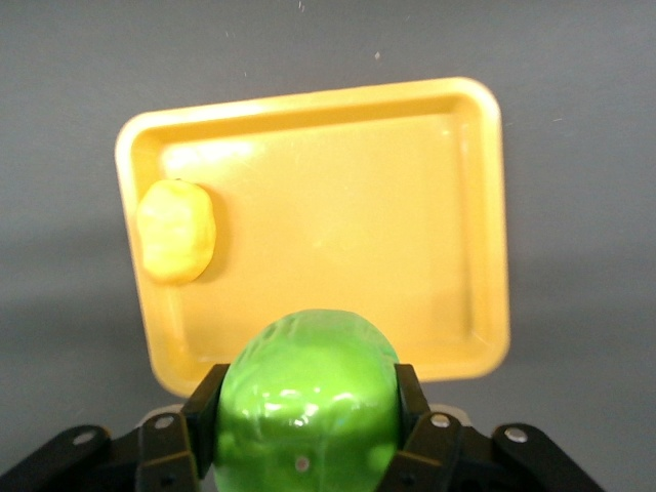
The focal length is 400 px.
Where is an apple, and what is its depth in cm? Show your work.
Pixel: (309, 388)
Opposite edges: (219, 400), (398, 400)
Size in the image = 398 - 219 = 179 px
Physical size: about 5.8 cm
Distance from the camera = focal length * physical size / size in the image = 400 * 5.8 / 179 = 13.0 cm
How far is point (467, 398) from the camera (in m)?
0.397
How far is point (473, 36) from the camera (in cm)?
34.8
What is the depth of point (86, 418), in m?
0.409
